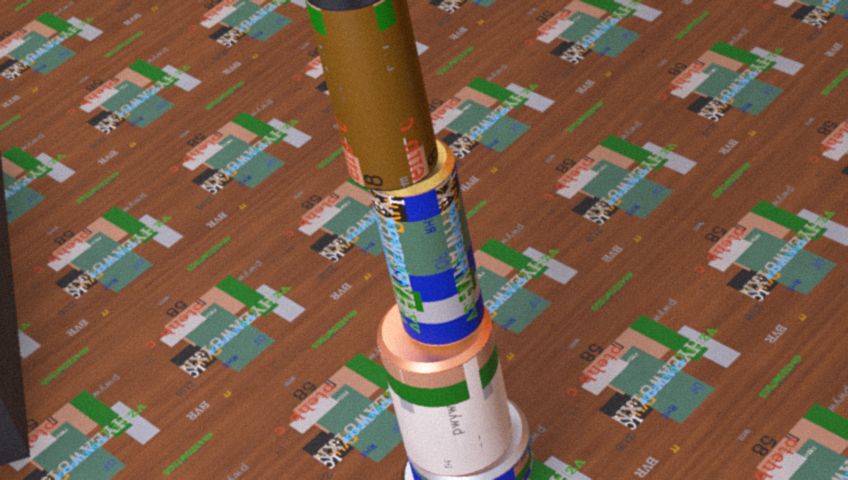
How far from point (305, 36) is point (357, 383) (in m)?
0.474

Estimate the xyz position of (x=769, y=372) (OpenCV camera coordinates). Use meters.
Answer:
(0.253, 0.097, 1.229)

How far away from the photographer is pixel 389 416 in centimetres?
125.9

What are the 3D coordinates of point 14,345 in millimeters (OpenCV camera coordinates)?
(-332, 85, 1361)

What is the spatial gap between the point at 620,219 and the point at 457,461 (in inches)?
13.74

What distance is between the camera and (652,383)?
1240 millimetres

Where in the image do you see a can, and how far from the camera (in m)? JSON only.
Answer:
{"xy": [447, 398], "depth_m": 1.059}

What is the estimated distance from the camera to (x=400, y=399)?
107.7 centimetres

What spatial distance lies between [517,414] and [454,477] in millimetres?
66

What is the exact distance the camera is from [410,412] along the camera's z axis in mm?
1079

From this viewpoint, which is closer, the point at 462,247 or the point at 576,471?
the point at 462,247

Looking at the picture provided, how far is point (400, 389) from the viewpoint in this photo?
3.503ft

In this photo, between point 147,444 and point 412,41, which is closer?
point 412,41

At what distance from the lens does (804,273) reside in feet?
4.255

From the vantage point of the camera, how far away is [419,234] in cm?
98.3

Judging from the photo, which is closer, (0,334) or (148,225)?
(0,334)

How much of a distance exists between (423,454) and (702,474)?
207 mm

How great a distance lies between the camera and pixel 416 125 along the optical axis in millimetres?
934
